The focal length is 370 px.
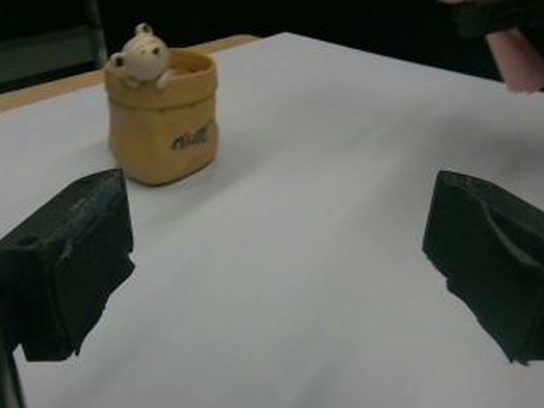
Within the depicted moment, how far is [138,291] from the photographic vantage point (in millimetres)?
195

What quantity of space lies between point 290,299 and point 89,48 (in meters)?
1.897

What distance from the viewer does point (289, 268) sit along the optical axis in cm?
21.7

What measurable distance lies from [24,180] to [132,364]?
183 millimetres

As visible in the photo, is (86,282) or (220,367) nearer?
(86,282)

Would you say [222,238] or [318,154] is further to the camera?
[318,154]

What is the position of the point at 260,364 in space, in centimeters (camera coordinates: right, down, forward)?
(-0.6, 7.3, 16.9)

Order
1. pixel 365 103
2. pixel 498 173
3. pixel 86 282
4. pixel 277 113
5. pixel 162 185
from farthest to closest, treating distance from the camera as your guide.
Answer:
1. pixel 365 103
2. pixel 277 113
3. pixel 498 173
4. pixel 162 185
5. pixel 86 282

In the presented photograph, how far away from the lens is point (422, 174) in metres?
0.314

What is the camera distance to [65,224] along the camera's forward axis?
69 millimetres

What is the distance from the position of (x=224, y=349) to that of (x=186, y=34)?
2.514m

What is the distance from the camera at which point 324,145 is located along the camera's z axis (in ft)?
1.118

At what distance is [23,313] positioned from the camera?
0.065m

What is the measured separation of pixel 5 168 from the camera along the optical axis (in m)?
0.275

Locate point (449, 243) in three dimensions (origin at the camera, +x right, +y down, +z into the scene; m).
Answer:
(0.043, 0.010, 0.091)

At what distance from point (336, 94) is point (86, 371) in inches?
15.12

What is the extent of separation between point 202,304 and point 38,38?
1.784m

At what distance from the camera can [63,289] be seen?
0.067m

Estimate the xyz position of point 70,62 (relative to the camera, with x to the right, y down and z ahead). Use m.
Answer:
(-0.923, -0.649, 1.644)

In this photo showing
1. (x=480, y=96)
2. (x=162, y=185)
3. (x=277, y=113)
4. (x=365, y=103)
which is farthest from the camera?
(x=480, y=96)

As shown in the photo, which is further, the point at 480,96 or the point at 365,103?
the point at 480,96

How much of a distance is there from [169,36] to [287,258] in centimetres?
247.6

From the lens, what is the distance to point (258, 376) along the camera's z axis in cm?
16.4
